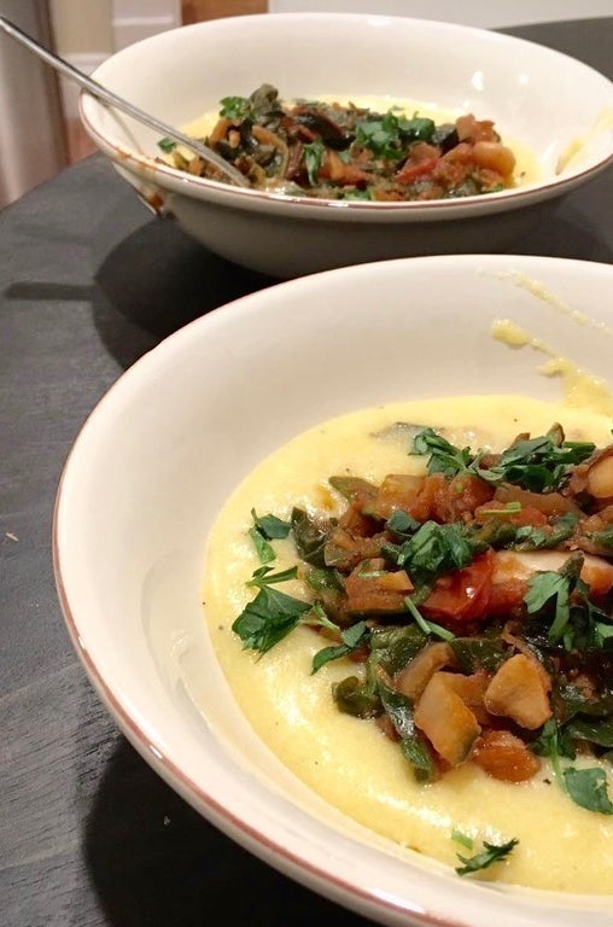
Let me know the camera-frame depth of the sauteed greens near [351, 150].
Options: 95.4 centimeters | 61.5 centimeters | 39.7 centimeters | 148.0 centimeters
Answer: 61.5 centimeters
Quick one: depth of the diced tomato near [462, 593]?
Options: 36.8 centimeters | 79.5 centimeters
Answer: 36.8 centimeters
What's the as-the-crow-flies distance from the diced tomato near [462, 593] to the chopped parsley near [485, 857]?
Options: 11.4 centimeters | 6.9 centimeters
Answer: 6.9 centimeters
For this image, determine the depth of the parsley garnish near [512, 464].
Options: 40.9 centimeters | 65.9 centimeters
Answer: 40.9 centimeters
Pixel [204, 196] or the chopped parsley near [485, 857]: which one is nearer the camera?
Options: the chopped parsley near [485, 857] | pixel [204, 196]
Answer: the chopped parsley near [485, 857]
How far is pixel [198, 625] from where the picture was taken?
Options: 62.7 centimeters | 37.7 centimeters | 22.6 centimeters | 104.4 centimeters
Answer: 37.7 centimeters
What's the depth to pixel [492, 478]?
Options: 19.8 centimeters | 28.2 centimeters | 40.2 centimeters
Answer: 40.2 centimeters
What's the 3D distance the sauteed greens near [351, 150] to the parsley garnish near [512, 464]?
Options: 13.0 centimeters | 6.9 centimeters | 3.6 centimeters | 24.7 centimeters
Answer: 24.7 centimeters
